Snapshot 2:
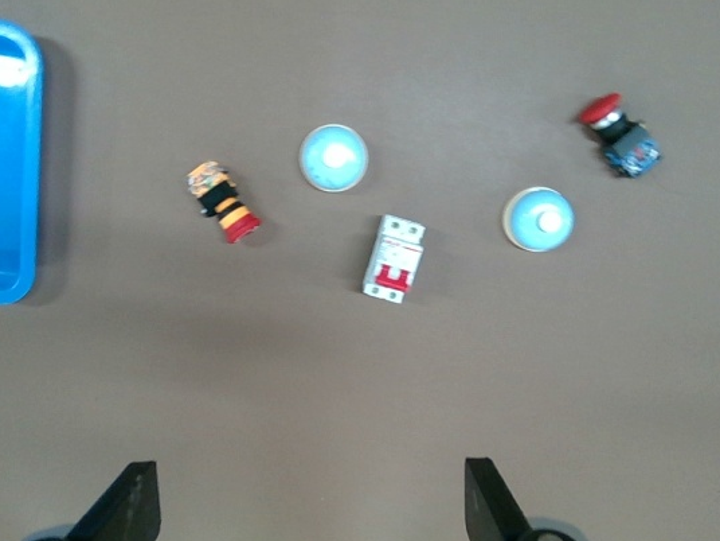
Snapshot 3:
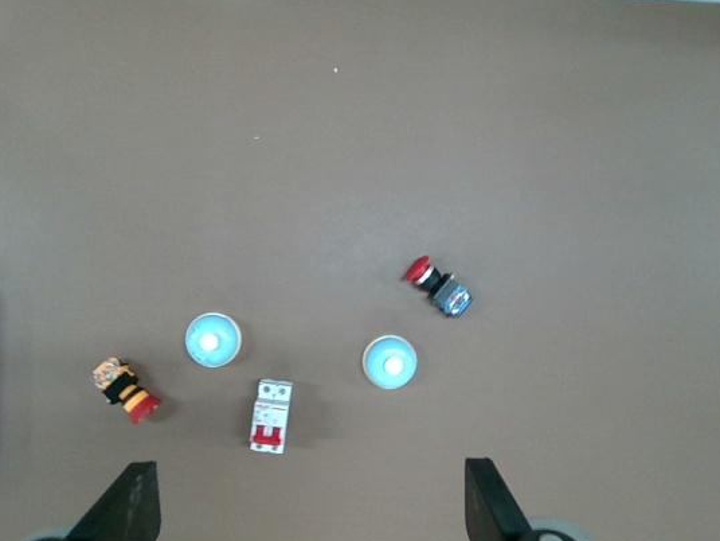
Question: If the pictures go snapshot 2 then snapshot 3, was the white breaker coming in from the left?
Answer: No

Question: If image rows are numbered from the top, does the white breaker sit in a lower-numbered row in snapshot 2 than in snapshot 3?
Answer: Yes

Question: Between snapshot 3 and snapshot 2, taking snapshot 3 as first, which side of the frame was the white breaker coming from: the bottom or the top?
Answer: The bottom

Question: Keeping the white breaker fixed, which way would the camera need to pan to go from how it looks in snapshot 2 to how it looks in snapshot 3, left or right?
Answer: Right

